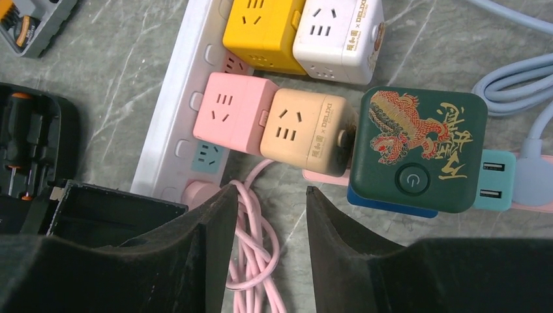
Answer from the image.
[request] What distance is pixel (119,61) from the camera at? [m]
[reply] 0.360 metres.
[request] Depth to the tan cube, please. [m]
[reply] 0.205 metres.
[request] Find the green cube. Give the pixel, then the depth in m.
[reply] (417,150), 0.132 metres
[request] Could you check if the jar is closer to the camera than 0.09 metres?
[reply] Jar not visible.
[request] i need the depth for the pink cube
[m]
[reply] 0.223 metres.
[request] Tell me the distance from the camera to pixel (220,40). [m]
[reply] 0.244 metres.
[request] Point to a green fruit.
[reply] Not in view.
